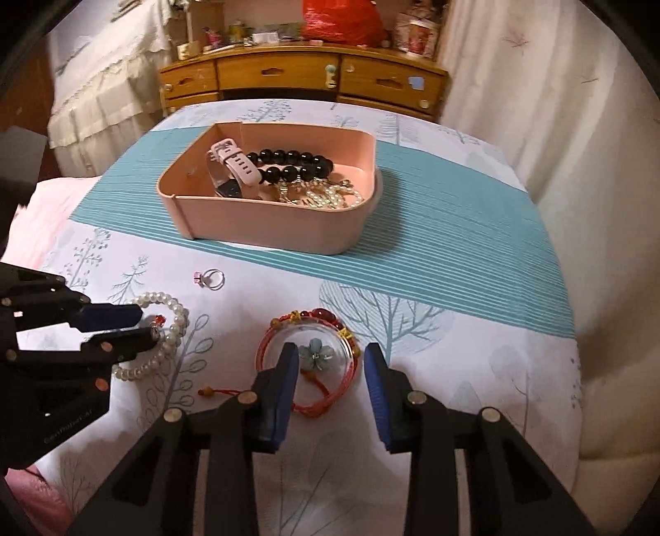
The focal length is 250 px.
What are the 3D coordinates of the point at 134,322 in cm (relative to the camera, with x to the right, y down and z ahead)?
(-14.1, 2.8, 14.0)

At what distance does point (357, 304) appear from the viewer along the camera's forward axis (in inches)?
6.78

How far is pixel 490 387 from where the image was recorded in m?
0.143

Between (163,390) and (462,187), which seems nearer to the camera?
(163,390)

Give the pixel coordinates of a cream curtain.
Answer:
(578, 165)

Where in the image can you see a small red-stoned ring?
[159,320]

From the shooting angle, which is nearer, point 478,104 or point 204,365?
point 204,365

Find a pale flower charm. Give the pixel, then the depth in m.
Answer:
(317, 353), 0.152 m

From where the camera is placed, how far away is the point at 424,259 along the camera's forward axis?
0.196 metres

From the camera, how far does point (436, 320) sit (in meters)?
0.168

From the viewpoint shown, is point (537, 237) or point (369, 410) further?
point (537, 237)

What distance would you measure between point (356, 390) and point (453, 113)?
73.2 centimetres

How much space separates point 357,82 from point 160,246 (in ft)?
2.717

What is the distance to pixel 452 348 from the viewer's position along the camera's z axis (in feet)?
0.519

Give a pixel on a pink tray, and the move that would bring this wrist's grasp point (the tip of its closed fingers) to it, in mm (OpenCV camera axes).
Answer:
[264, 223], offset (-47, -79, 39)

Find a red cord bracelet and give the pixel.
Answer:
[314,326]

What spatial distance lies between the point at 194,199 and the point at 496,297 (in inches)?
9.82

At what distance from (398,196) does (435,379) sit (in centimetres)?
17.4

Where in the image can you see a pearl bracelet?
(173, 334)

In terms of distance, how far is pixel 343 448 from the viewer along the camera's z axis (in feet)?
0.405

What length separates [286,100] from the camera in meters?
0.371

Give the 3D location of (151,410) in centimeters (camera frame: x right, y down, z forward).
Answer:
(-12.0, 8.5, 12.1)

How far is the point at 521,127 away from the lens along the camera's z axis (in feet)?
0.924
